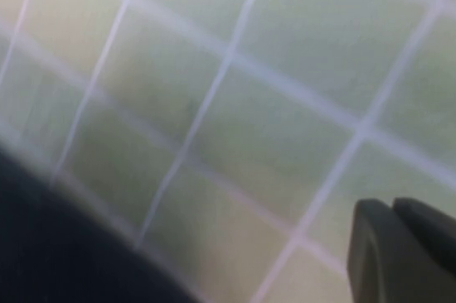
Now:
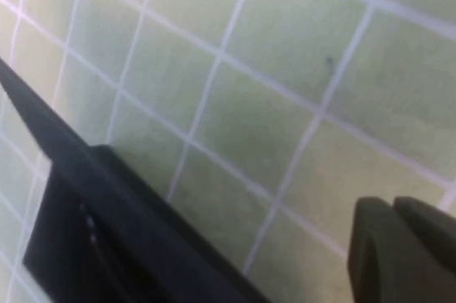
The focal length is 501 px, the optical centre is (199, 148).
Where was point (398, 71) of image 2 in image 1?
[248, 124]
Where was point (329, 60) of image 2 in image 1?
[189, 107]
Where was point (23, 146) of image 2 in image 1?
out of view
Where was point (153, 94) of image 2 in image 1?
[23, 121]
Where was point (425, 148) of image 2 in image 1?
[268, 197]
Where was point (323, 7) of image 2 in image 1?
[185, 56]
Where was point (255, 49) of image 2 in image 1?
[123, 87]
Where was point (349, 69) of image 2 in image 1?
[207, 117]
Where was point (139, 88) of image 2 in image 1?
[9, 113]
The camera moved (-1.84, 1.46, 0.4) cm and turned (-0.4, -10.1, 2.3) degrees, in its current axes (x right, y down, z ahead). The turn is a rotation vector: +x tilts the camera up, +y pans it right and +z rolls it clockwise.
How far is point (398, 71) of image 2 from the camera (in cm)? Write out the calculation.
Match in image 1: (248, 124)
Lens distortion: small
Corrected for the turn = (248, 124) rotated by (0.4, 10.1, -2.3) degrees = (339, 116)
Shift in x = 339 − 398 = -59 px
Pixels from centre = 339 − 199 = 140 px
Depth = (focal length × move right − pixels from centre × move ahead) / shift = (501 × (-1.84) − 140 × 0.4) / (-59) = (-921.84 − 56) / (-59) = -977.84 / (-59) = 16.6 cm
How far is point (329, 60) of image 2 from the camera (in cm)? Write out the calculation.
Match in image 1: (189, 107)
Lens distortion: small
Corrected for the turn = (189, 107) rotated by (0.4, 10.1, -2.3) degrees = (276, 102)
Shift in x = 276 − 329 = -53 px
Pixels from centre = 276 − 199 = 77 px
Depth = (focal length × move right − pixels from centre × move ahead) / shift = (501 × (-1.84) − 77 × 0.4) / (-53) = (-921.84 − 30.8) / (-53) = -952.64 / (-53) = 18.0 cm
